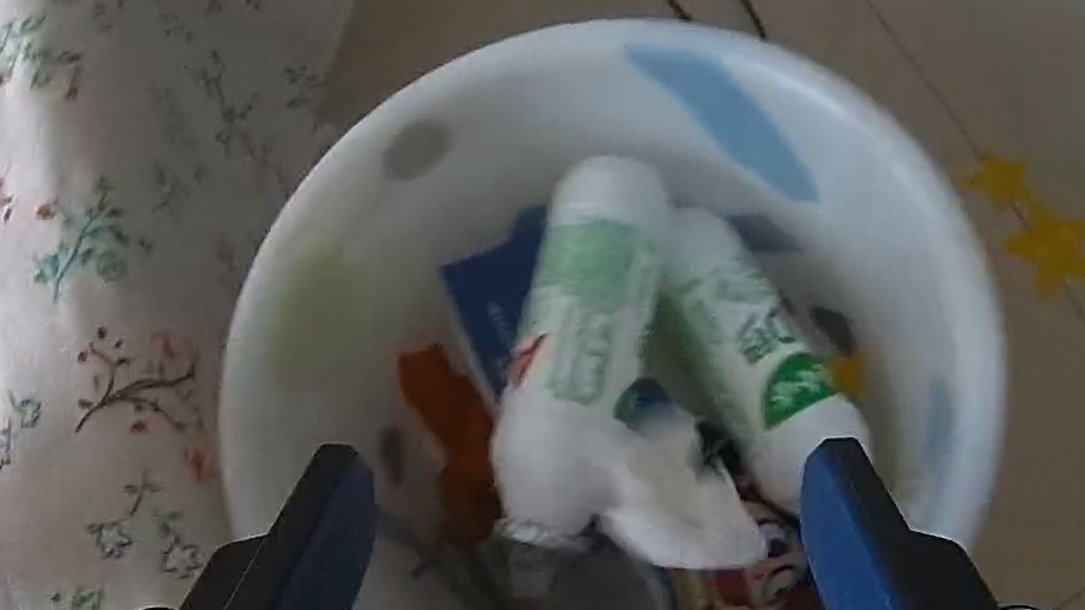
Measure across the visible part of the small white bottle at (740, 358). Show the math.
Real size ≈ 3.1 cm
Endpoints: (702, 385), (794, 323)
Size in the image = √((794 - 702)² + (385 - 323)²) = 111 px
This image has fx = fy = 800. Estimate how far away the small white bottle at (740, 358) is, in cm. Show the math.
Depth = focal length × real size / size in the image = 800 × 3.1 / 111 = 22.3 cm
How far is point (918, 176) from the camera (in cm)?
15.8
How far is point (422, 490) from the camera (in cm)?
22.1
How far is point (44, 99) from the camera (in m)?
0.201
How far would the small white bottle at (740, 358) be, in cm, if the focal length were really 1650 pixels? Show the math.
Depth = focal length × real size / size in the image = 1650 × 3.1 / 111 = 46.1 cm
